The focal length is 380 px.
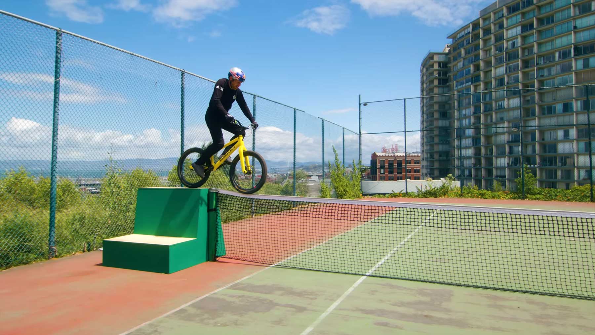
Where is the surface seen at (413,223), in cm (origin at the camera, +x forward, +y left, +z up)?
(1102, -338, -164)

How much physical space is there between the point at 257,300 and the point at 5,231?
156 inches

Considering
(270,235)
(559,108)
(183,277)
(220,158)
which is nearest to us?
(183,277)

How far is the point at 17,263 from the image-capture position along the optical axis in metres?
5.59

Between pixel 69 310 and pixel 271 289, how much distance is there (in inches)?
84.8

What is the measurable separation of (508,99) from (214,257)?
7129cm

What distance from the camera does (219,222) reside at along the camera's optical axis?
21.1 feet

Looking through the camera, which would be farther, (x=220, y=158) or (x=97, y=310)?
(x=220, y=158)

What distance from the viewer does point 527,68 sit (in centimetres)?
6369

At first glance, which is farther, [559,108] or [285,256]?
[559,108]

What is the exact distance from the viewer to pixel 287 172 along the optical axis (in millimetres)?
13320

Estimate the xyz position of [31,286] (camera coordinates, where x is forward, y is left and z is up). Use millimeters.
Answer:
(4672, 3283, -1467)

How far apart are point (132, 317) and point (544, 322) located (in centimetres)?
400

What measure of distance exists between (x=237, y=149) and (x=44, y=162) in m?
2.94

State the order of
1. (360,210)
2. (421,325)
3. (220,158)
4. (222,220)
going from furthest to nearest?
(360,210) > (222,220) > (220,158) > (421,325)

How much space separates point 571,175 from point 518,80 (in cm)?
2256

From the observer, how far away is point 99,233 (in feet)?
22.7

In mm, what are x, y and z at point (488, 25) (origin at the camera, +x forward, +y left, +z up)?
(71438, -36057, 26739)

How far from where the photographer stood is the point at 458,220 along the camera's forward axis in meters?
10.3

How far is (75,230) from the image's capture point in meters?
6.54

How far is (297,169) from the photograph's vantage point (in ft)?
46.6

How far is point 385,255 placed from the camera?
6.61 m

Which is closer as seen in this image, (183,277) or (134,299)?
(134,299)
